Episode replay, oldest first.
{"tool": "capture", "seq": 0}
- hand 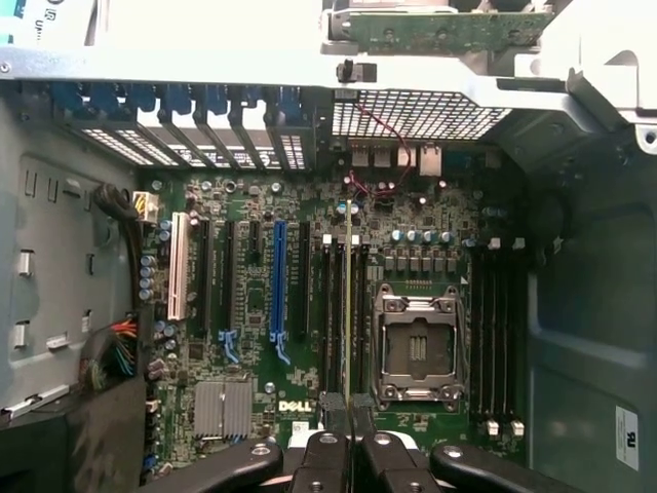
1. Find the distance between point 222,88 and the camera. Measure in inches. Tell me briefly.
The depth is 8.7 inches.
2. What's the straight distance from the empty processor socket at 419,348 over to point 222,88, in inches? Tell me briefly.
They're about 9.6 inches apart.
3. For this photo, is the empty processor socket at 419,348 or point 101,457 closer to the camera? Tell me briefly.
That's point 101,457.
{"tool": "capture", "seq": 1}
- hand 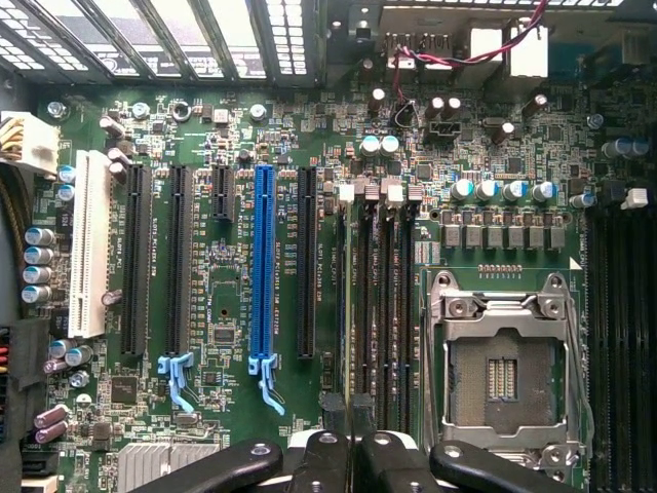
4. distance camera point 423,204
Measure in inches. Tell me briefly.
The depth is 7.9 inches.
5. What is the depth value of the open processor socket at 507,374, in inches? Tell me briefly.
Maybe 7.7 inches.
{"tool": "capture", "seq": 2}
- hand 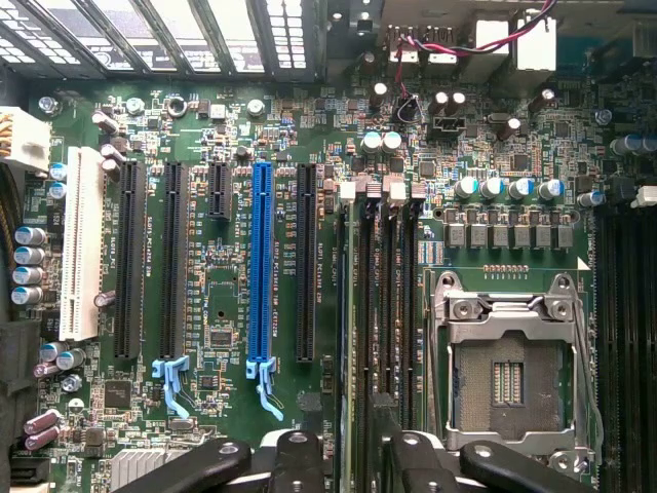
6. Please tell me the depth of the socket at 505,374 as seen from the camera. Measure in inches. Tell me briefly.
It's about 7.5 inches away.
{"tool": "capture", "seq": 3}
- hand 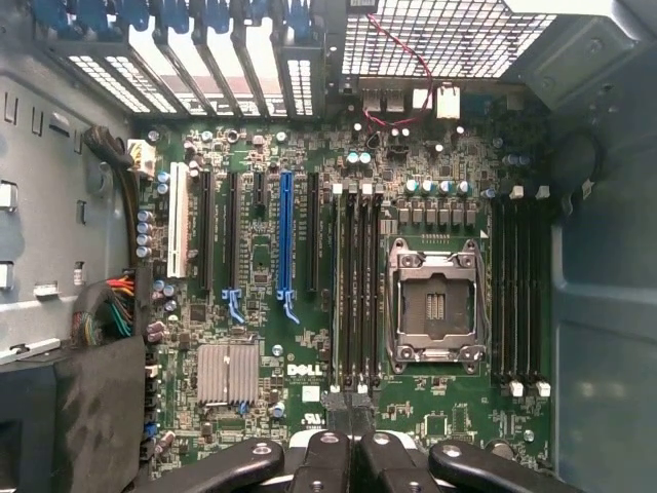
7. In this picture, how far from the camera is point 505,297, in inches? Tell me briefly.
About 12.4 inches.
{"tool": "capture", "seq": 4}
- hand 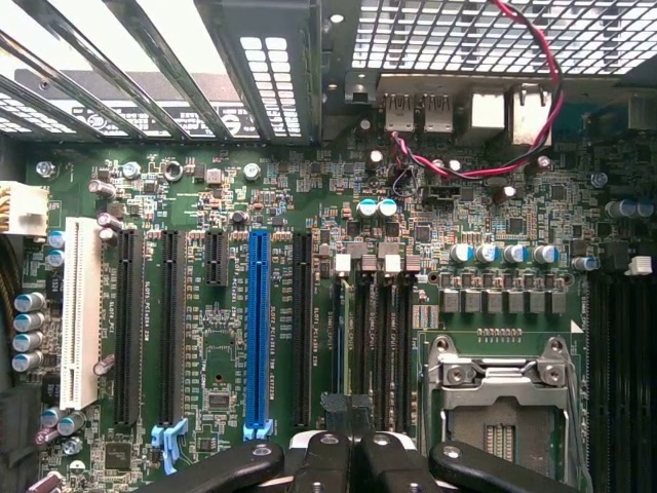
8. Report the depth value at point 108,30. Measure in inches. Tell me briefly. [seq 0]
It's about 14.0 inches away.
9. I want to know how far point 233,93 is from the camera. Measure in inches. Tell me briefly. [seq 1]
It's 8.0 inches away.
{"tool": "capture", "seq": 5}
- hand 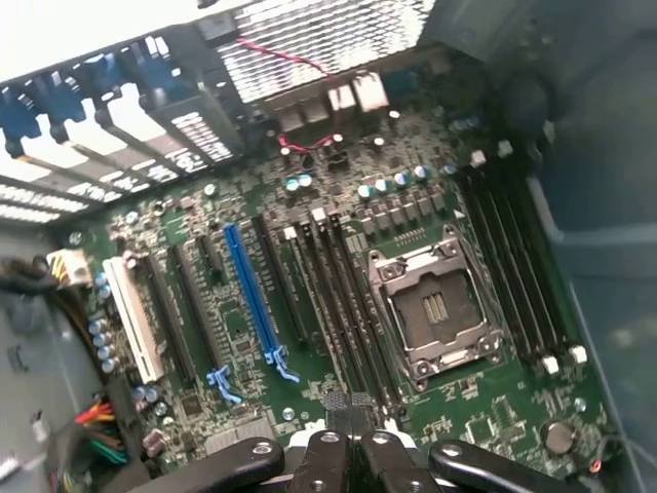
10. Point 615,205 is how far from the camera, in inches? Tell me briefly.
It's roughly 8.6 inches from the lens.
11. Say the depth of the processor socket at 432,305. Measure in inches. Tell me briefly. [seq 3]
The camera is 12.3 inches from the processor socket at 432,305.
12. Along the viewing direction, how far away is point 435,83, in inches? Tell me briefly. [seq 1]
Somewhere near 8.0 inches.
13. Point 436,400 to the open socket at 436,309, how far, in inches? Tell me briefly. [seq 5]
Just about 2.5 inches.
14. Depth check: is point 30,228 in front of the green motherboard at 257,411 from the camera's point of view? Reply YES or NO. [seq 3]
YES.
